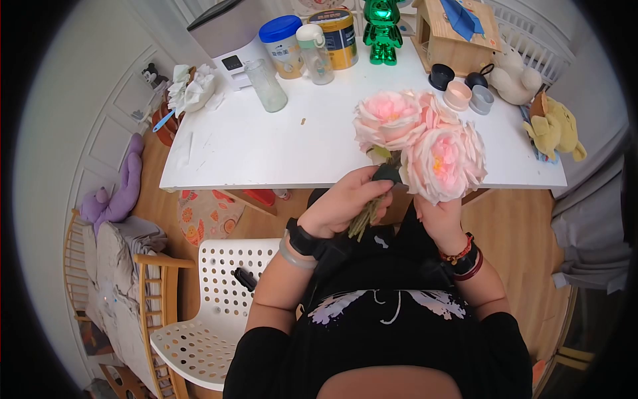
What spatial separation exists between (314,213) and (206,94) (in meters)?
0.631

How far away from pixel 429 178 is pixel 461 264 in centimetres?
18.7

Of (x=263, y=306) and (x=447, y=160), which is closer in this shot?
(x=447, y=160)

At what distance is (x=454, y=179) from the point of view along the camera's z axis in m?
0.191

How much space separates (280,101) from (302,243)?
0.407 metres

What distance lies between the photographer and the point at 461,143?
17.2 centimetres

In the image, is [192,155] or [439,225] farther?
[192,155]

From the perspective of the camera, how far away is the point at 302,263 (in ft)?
0.975

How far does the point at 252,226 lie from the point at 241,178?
2.706 ft

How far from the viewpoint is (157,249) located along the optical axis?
3.369 ft

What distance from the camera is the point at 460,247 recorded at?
24.4 cm

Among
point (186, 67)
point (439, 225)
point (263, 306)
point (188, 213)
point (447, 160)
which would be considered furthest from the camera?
point (188, 213)

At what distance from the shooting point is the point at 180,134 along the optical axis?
0.607m

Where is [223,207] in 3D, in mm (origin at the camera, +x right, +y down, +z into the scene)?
(-745, 94, 1355)

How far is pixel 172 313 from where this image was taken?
943mm

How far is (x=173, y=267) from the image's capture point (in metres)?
1.052

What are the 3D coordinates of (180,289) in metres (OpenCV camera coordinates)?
(-1.088, 0.711, 1.116)

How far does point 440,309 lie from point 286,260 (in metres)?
0.243

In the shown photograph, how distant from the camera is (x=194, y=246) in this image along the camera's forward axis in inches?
51.93

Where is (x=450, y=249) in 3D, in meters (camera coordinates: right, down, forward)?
(0.182, 0.079, 0.250)

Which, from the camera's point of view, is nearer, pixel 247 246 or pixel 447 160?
pixel 447 160

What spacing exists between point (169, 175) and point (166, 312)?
41.42 inches

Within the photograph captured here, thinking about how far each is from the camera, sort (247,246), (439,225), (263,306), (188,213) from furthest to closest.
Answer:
(188,213) → (247,246) → (263,306) → (439,225)
